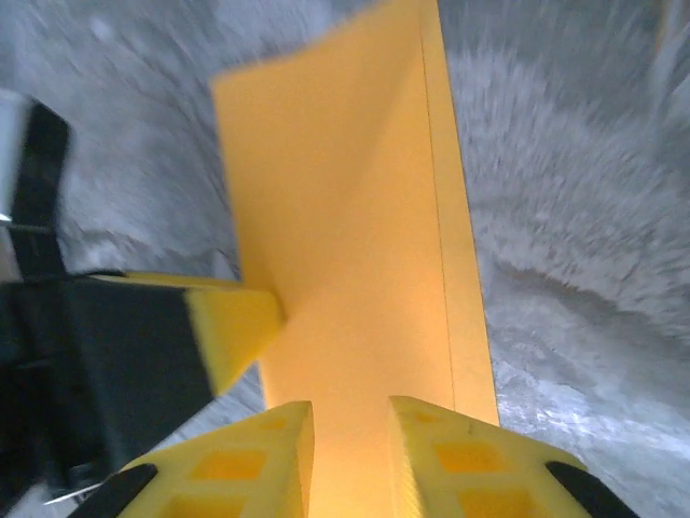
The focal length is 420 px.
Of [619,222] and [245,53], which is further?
[245,53]

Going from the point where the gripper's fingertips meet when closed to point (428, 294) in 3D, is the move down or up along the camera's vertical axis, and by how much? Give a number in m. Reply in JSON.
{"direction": "up", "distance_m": 0.025}

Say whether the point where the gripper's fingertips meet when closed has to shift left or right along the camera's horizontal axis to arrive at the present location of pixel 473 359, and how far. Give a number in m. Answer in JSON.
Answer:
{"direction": "right", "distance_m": 0.037}

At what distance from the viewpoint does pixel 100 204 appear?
33.4 cm

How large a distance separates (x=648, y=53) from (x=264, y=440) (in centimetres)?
10.3

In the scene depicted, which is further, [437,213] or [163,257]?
[163,257]

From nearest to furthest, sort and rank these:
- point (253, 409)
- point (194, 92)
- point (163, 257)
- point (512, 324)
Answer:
point (512, 324), point (194, 92), point (253, 409), point (163, 257)

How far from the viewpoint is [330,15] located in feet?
0.440

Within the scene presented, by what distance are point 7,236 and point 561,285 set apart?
16.9cm

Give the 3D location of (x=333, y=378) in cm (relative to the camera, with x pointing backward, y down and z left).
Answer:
(-17.2, 4.8, 0.5)

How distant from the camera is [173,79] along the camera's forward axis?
0.695 feet

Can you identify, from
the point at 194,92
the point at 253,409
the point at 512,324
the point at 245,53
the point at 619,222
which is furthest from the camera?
the point at 253,409

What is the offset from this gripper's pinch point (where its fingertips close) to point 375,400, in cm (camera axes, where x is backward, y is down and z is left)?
(-6.3, 1.7, -1.0)

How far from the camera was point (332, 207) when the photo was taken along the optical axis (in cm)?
15.1

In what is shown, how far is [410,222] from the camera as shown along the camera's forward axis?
130 millimetres

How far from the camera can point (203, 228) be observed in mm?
222

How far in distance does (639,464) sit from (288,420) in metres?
0.084

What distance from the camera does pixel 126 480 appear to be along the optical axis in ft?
0.200

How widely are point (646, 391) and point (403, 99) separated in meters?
0.096

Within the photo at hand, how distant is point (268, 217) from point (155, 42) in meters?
0.122

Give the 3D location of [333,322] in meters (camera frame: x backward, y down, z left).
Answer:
(-0.164, 0.024, 0.005)

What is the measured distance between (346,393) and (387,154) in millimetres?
94

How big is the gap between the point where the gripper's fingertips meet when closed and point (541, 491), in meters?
0.045

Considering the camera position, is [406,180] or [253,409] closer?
[406,180]

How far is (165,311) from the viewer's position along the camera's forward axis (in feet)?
0.418

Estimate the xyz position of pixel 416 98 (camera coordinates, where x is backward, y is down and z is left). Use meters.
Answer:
(-0.119, -0.046, -0.020)

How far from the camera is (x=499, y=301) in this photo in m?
0.115
